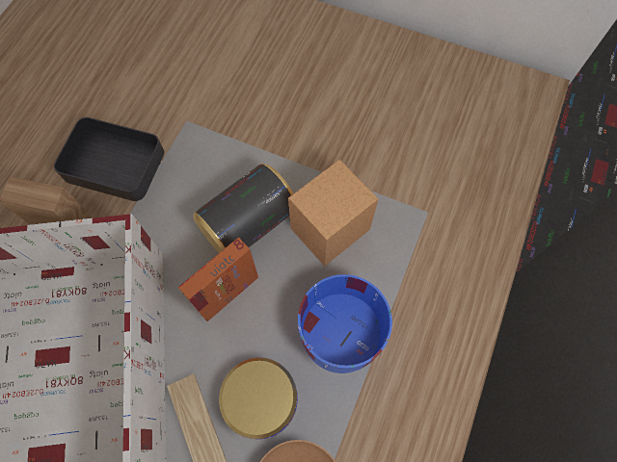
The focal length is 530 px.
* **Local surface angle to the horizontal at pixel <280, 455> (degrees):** 56 degrees
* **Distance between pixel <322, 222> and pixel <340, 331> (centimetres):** 13.7 cm
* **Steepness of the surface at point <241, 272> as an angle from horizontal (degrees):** 90 degrees
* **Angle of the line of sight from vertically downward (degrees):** 22 degrees
